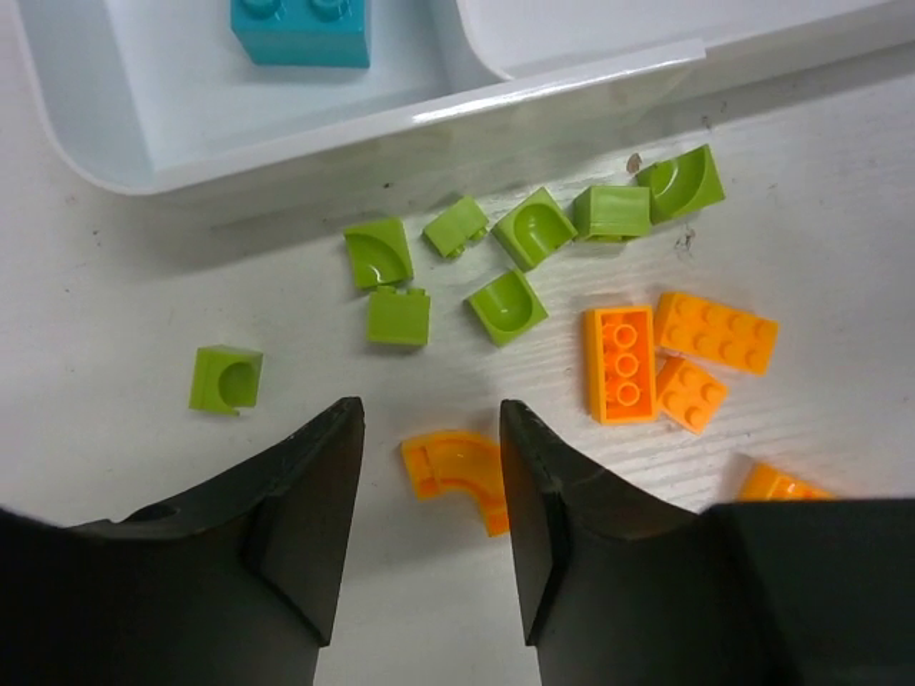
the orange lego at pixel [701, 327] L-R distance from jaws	2.9 inches to the right
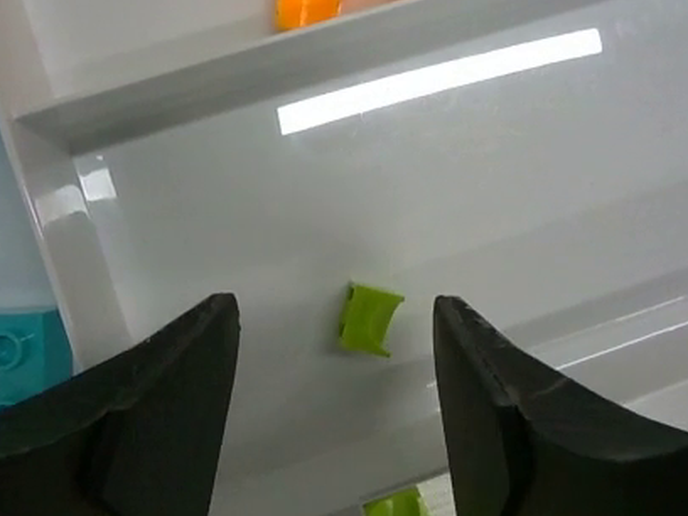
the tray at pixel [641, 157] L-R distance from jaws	3.3 inches to the right
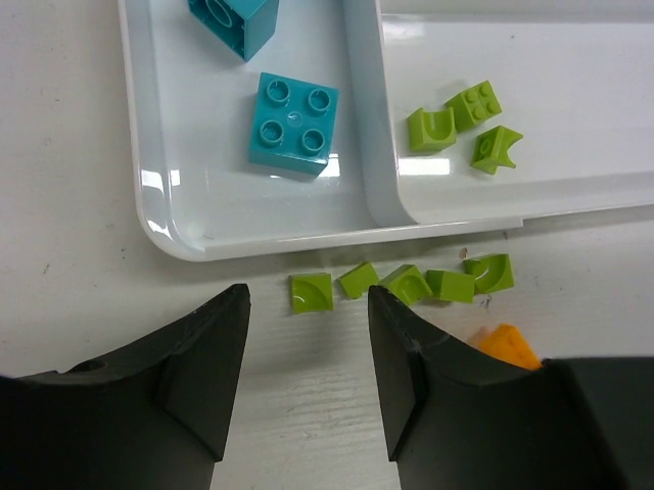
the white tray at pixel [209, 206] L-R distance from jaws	1.7 inches to the left
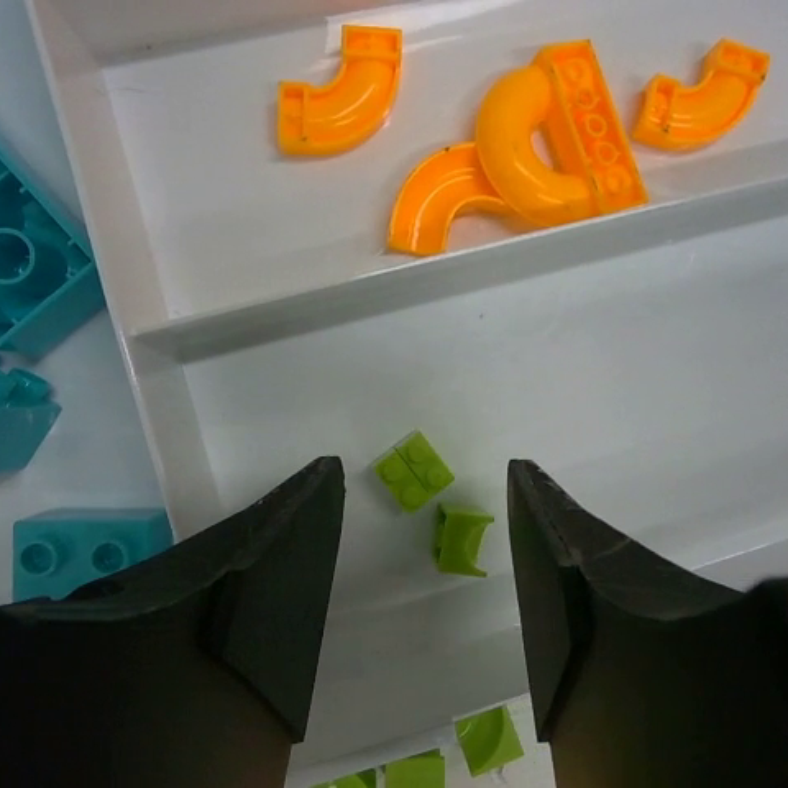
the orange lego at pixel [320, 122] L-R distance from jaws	1.2 inches to the left
